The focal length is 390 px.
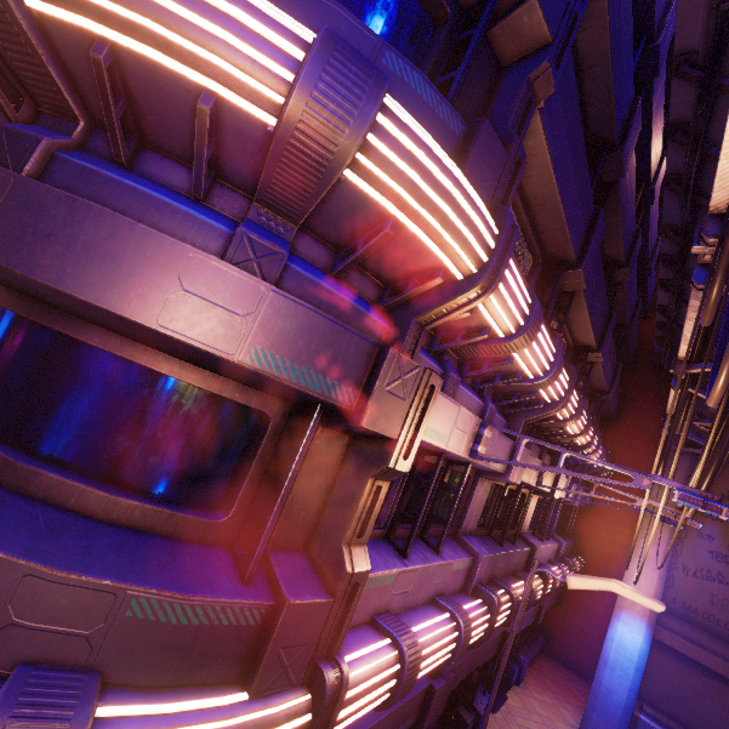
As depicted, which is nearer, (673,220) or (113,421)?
(113,421)

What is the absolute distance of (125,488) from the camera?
10.9 feet

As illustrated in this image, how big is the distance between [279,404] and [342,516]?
4.06 feet

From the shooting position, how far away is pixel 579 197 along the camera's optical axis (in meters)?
7.35

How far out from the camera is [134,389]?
338cm

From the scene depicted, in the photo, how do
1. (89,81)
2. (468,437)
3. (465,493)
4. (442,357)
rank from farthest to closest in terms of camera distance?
(465,493), (468,437), (442,357), (89,81)

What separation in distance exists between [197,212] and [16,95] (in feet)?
6.81

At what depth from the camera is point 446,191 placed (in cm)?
326

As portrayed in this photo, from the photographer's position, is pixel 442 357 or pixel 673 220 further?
pixel 673 220

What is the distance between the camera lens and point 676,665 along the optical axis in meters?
14.4

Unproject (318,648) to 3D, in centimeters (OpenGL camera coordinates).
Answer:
(-40, -249, -346)

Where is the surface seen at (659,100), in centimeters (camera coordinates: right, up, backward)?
(840, 753, -1081)

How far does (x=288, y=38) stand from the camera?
2.57 m

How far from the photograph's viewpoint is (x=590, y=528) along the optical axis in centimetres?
1923

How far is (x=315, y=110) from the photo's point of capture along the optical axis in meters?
2.60

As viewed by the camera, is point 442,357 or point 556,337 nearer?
point 442,357

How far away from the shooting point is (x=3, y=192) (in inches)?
110

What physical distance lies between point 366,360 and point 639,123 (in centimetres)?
1042

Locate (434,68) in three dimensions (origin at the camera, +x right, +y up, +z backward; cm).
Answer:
(76, 319, -413)

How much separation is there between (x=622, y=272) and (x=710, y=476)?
261 inches

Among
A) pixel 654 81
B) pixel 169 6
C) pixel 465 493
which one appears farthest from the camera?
pixel 654 81

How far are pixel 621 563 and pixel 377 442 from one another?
2052 cm

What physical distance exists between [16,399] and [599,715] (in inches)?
705
